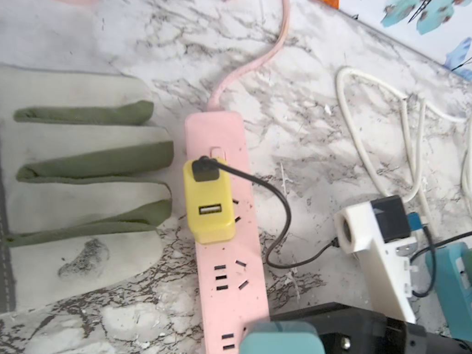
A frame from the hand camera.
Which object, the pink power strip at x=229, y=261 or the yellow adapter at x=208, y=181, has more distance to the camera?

The more distant is the pink power strip.

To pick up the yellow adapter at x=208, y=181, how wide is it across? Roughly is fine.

About 3 centimeters.

